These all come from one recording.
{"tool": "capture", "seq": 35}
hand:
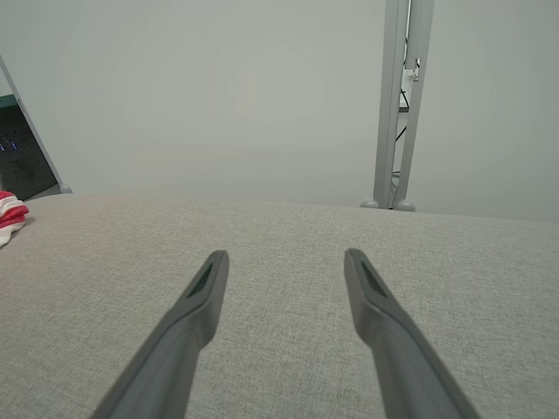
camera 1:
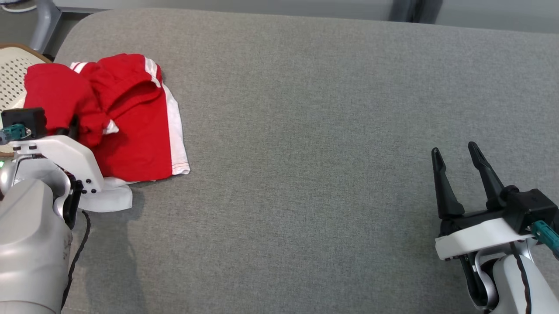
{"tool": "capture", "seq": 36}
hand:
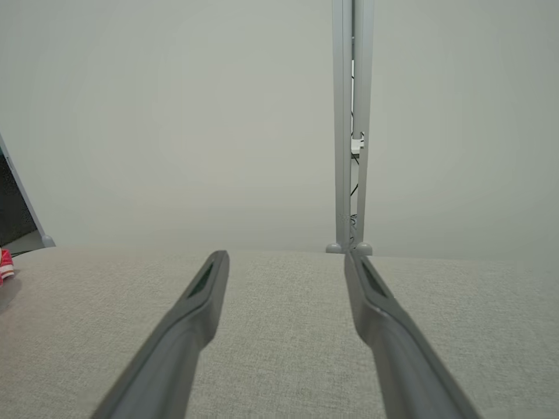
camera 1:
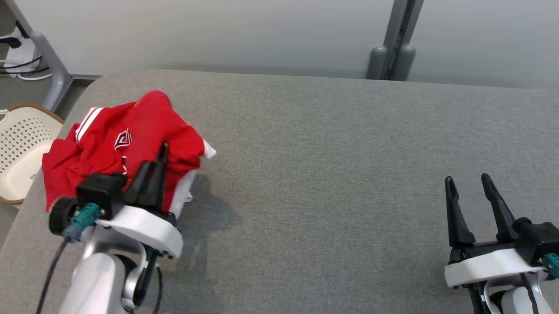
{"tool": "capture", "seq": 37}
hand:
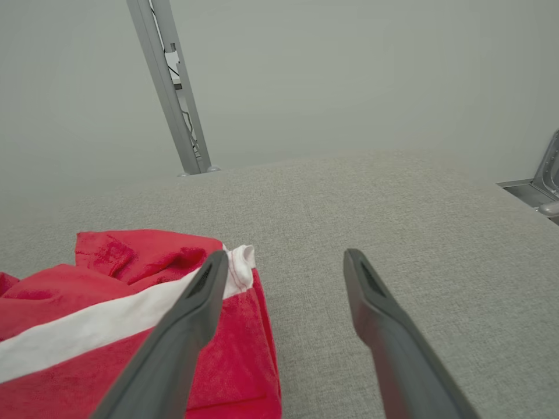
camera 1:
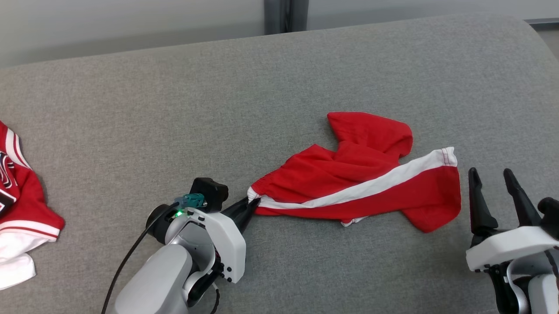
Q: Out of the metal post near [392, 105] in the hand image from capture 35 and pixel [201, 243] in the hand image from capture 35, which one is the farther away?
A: metal post near [392, 105] in the hand image from capture 35
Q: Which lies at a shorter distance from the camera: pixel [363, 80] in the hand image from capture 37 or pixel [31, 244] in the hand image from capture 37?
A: pixel [31, 244] in the hand image from capture 37
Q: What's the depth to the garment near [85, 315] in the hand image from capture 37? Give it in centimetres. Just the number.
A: 13.7
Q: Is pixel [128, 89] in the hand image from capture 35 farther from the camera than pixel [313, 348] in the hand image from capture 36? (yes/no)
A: yes
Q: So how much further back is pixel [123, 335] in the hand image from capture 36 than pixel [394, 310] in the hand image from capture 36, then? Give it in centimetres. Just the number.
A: 20.2
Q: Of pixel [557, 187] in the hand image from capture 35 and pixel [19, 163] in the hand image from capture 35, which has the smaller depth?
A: pixel [557, 187] in the hand image from capture 35
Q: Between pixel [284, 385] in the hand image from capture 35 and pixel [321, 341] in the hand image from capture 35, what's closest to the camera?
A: pixel [284, 385] in the hand image from capture 35
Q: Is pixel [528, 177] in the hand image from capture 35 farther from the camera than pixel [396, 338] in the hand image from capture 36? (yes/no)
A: yes
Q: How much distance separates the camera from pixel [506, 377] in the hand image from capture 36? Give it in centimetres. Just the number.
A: 20.1
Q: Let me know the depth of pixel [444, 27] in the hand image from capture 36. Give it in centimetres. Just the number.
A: 52.0
